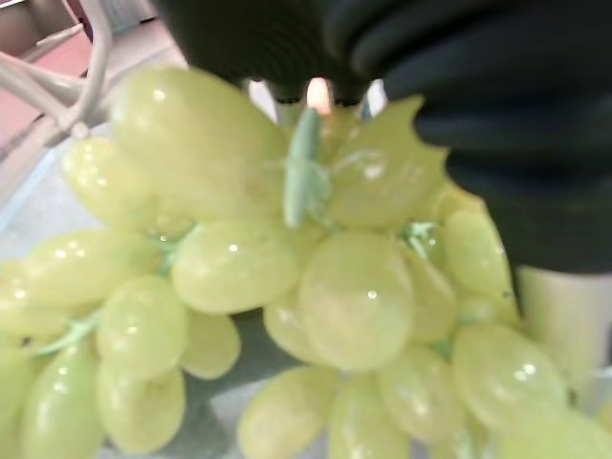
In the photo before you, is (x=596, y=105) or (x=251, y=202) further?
(x=251, y=202)

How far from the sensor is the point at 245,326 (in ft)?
0.469

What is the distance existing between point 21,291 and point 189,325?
0.143 feet

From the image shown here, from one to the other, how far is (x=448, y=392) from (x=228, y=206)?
0.230ft

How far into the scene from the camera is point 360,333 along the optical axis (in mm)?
67

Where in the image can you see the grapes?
(287, 285)

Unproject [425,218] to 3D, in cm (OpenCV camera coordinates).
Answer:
(4.0, -1.1, 10.6)

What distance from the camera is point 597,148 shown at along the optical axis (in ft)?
0.131

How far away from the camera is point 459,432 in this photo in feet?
0.247

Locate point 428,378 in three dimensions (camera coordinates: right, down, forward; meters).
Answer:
(0.029, 0.033, 0.075)

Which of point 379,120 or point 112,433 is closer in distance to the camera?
point 379,120

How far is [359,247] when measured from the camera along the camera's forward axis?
0.072m

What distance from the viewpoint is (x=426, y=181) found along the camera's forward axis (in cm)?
7.1

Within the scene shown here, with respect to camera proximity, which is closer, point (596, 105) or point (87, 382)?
point (596, 105)

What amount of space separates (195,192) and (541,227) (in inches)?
2.69

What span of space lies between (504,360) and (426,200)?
40 mm

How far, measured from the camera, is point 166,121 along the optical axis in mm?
61

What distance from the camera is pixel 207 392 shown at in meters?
0.137
